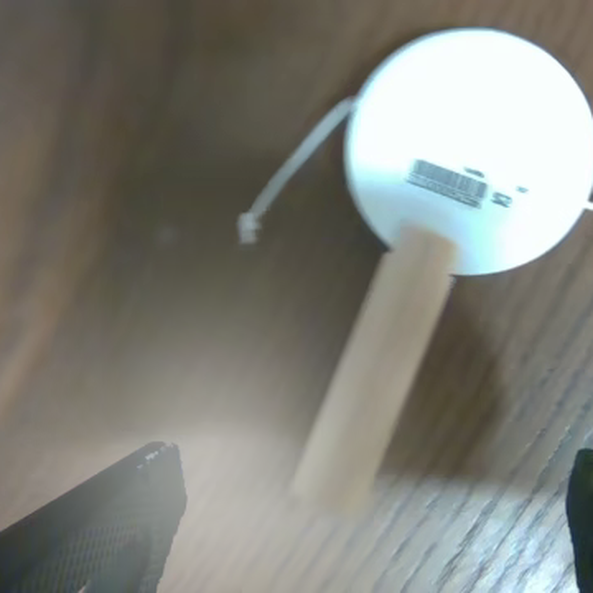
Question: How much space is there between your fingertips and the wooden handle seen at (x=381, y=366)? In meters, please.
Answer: Close to 0.027m.

